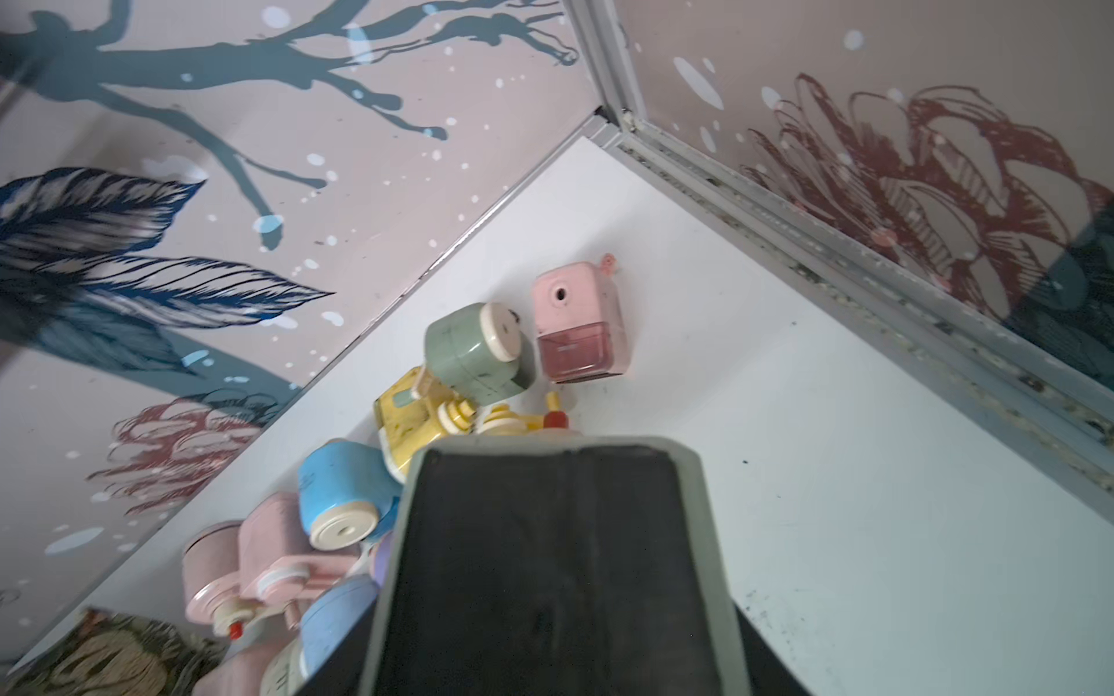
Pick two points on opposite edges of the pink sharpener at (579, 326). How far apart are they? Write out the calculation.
Real size ≈ 7.9 cm
Edges: (569, 265), (589, 379)
Size in the image = √((589 - 569)² + (379 - 265)²) = 116 px
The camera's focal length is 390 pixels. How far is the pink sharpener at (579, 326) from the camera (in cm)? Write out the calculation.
Depth = focal length · real size / size in the image = 390 · 7.9 / 116 = 26.6 cm
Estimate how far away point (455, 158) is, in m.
0.493
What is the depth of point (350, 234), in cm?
49.2
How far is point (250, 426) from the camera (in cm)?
58.4
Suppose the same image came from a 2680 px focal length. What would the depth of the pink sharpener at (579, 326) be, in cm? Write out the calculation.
Depth = focal length · real size / size in the image = 2680 · 7.9 / 116 = 182.5 cm
